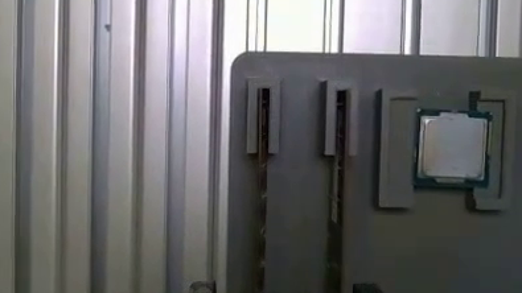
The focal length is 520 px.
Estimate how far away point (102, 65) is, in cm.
26.7
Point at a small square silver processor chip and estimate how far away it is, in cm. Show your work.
Position in the image: (453, 136)
Edge pixels: (451, 183), (454, 111)
Size in the image = sqrt((454 - 451)^2 + (183 - 111)^2) = 72 px
Actual size: about 3.5 cm
Distance = focal length * actual size / size in the image = 520 * 3.5 / 72 = 25.3 cm
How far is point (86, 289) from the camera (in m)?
0.27
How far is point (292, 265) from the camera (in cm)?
26.3
